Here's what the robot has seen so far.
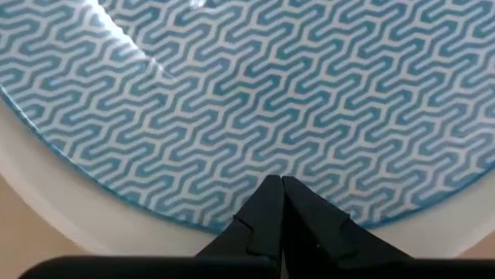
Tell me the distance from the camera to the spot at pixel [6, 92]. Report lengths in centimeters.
10
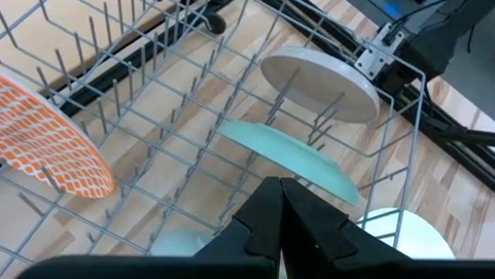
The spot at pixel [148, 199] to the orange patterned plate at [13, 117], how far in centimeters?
21
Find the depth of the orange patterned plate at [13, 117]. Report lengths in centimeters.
32
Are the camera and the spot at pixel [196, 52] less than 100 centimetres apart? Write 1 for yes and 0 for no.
1
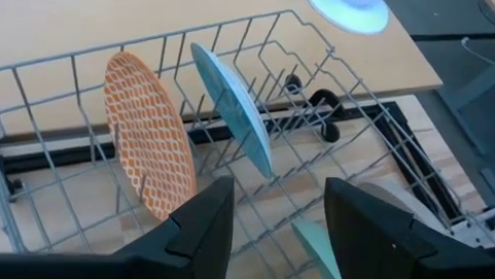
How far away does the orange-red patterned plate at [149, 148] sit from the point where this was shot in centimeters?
41
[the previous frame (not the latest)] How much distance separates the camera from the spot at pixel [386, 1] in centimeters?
217
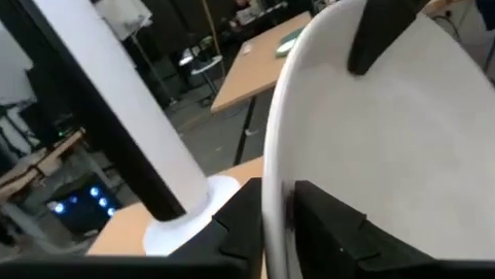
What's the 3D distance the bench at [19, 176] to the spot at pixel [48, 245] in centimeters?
71
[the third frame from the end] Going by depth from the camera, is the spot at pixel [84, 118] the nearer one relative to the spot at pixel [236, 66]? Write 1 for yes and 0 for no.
1
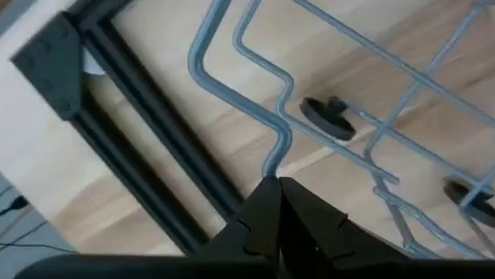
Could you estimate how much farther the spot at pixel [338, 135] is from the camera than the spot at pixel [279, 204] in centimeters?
15
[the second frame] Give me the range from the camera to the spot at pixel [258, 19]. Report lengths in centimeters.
68
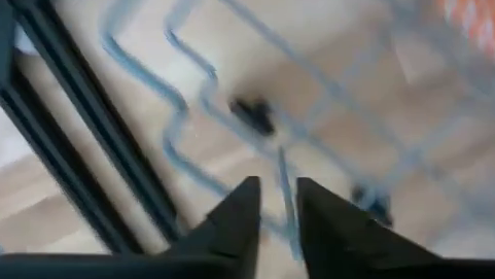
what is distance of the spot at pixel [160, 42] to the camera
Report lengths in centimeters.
27
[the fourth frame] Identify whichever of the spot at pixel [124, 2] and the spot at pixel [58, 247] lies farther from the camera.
spot at pixel [124, 2]
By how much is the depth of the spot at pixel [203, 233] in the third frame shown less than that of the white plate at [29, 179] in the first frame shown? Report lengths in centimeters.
3
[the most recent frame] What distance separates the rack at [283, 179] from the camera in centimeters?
30
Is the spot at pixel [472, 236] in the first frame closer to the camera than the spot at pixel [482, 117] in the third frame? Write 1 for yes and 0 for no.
1
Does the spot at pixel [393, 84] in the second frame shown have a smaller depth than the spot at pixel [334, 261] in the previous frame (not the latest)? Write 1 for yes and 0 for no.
0
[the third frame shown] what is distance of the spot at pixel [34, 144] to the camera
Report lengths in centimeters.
49
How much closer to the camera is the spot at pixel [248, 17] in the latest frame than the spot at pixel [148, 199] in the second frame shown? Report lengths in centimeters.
22
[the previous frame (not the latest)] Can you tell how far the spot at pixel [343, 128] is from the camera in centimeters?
24
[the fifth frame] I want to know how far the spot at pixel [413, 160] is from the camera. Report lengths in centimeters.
27
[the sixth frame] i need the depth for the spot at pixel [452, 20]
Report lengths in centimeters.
25
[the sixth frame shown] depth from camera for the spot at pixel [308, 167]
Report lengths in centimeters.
30
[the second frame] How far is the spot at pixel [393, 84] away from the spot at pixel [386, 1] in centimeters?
181
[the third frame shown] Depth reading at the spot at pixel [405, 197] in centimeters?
42
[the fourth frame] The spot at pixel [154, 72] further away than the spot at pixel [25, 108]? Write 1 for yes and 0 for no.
1
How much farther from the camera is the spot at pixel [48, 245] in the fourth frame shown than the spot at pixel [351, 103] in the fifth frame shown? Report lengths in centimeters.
287
